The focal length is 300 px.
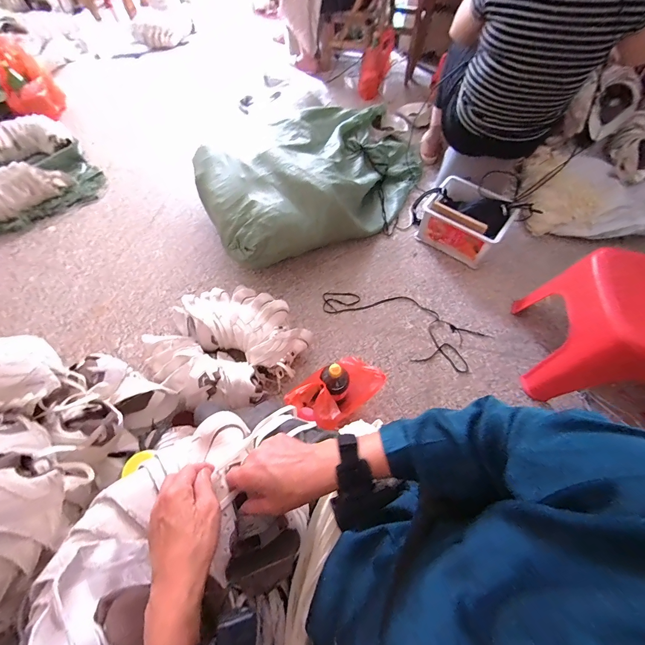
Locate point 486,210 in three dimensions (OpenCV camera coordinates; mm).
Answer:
(582, -399, 1068)

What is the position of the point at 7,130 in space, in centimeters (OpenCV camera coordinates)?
(-136.2, -83.0, 130.0)

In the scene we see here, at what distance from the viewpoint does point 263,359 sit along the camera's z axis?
33.76 inches

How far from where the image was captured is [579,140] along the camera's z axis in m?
1.363

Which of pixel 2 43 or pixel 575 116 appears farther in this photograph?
pixel 2 43

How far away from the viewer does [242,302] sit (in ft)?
3.097

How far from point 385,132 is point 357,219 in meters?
0.626

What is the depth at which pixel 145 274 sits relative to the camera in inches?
44.09

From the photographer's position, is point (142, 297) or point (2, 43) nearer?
point (142, 297)

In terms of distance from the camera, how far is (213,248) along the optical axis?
1.180m

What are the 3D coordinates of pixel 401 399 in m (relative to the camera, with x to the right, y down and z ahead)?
(0.242, 0.235, 0.925)

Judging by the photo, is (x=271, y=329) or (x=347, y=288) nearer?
(x=271, y=329)

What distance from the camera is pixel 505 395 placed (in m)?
0.927

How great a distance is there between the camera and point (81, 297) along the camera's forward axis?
3.485 feet

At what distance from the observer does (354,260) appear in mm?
1157

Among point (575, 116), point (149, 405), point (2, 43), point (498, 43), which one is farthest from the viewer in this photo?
point (2, 43)

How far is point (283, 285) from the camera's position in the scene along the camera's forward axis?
1.102m

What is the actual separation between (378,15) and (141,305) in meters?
1.868

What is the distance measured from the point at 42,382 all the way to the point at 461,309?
111.2 cm

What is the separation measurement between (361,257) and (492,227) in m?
0.479

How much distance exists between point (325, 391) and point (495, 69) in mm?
1056

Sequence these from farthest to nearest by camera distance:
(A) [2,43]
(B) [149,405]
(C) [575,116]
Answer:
(A) [2,43] > (C) [575,116] > (B) [149,405]

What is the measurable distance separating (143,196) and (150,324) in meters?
0.641
